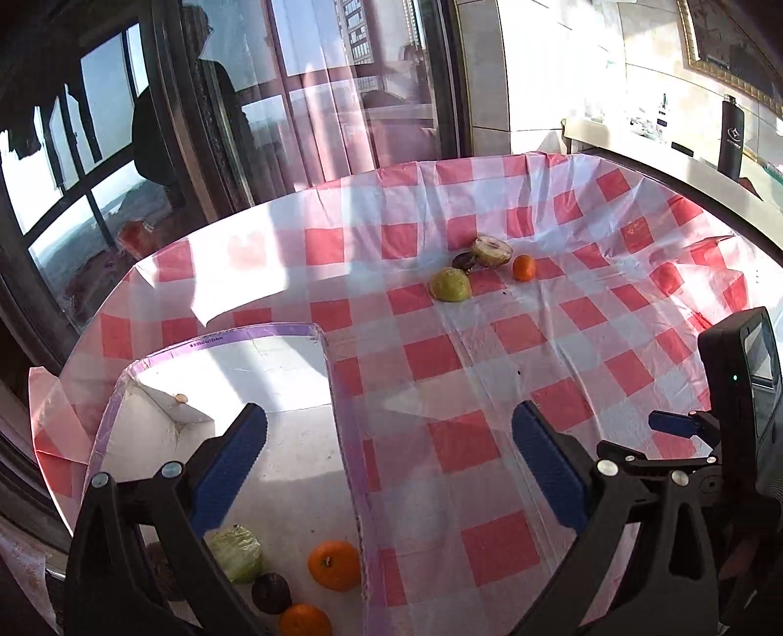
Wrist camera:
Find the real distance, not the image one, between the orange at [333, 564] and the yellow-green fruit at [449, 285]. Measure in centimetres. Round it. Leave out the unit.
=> 35
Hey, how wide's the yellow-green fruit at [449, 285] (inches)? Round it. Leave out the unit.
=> 2
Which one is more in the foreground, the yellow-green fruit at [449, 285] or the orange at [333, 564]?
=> orange
